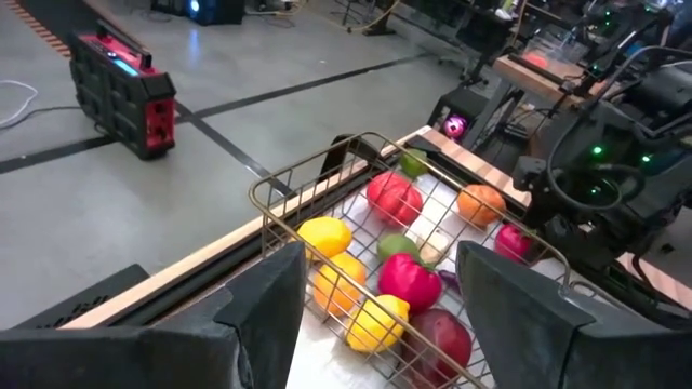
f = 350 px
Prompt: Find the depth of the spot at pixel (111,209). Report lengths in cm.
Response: Depth: 139.8cm.

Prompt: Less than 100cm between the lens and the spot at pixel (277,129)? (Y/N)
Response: N

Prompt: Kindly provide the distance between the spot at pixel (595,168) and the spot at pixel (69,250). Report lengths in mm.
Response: I'd say 1535mm.

